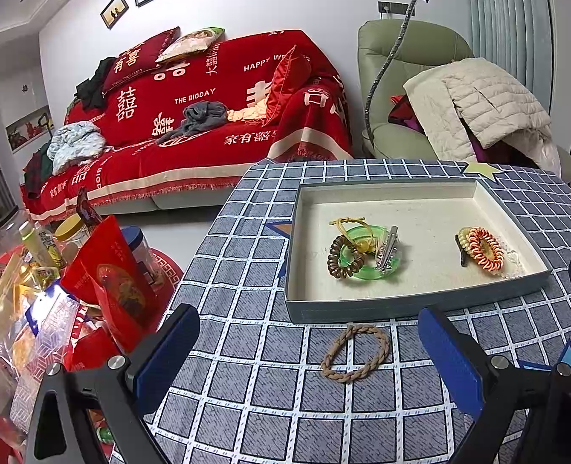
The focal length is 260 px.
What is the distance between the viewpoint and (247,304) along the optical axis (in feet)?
0.859

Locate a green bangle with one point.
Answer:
(365, 255)

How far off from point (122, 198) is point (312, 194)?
1.316 meters

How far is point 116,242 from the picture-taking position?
1.438 ft

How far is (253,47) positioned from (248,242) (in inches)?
59.99

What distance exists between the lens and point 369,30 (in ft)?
3.232

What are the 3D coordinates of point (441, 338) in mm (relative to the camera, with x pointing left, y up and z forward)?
(-54, -38, 76)

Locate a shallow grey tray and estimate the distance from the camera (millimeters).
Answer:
[413,308], 206 millimeters

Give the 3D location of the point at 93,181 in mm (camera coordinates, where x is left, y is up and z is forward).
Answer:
(1185, 304, 1273)

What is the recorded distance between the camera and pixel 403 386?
16.6cm

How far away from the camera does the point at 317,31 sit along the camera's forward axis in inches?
53.67

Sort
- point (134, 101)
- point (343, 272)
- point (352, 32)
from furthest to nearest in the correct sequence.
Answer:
point (134, 101) > point (352, 32) > point (343, 272)

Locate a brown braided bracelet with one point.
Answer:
(355, 352)

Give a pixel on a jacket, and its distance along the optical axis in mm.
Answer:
(455,109), 600 mm

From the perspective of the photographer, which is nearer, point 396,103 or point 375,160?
point 375,160

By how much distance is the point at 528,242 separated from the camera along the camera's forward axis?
21.4 centimetres

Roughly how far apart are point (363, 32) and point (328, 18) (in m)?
0.515

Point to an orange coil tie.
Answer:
(483,255)

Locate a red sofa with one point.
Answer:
[202, 118]

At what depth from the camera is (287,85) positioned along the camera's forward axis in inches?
40.61

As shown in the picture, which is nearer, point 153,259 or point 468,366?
point 468,366

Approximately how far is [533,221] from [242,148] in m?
1.024

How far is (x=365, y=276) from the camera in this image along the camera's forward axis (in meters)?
0.259
